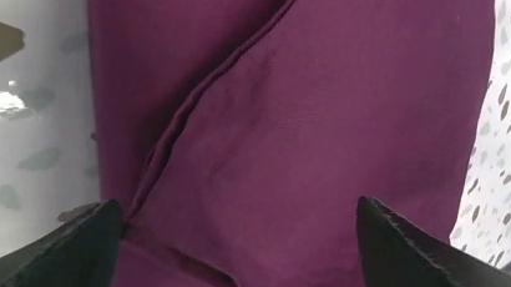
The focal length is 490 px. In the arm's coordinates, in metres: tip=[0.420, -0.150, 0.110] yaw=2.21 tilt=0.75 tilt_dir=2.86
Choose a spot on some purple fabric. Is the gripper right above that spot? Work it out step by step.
Purple fabric: at (292, 28)
Going straight down, the gripper lands at: (161, 141)
Offset right in the image ≈ 0.067 m
Offset up in the image ≈ 0.035 m
Image right, in the arm's axes = (cos(yaw), sin(yaw)) = (cos(2.21), sin(2.21)) = (-0.597, 0.803)
Image up, in the arm's axes = (-sin(yaw), cos(yaw)) = (-0.803, -0.597)
Move = offset right × image right + offset up × image up = 0.067 × (-0.597, 0.803) + 0.035 × (-0.803, -0.597) = (-0.068, 0.033) m
Goal = tip + move = (0.420, -0.150) + (-0.068, 0.033) = (0.352, -0.117) m
Length of the move = √((-0.068)² + 0.033²) = 0.076 m
Lined up (within 0.02 m)? 0.076 ≥ 0.02, so no
